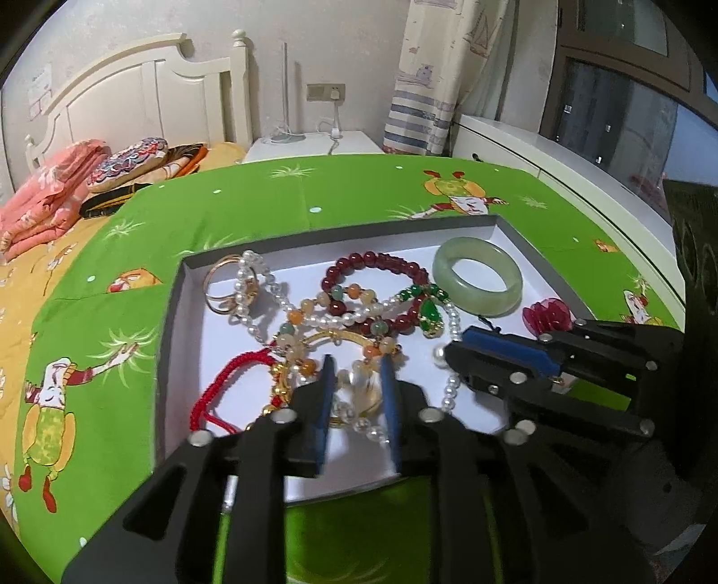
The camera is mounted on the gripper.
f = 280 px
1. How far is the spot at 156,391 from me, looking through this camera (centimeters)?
10.7 cm.
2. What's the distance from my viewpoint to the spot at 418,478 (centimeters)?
11.6 cm.
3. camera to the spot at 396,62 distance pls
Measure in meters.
0.929 m.
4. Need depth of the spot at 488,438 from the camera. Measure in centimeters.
7.1 cm.
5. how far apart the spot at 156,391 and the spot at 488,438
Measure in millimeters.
147 mm.
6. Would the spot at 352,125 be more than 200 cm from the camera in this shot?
Nope.
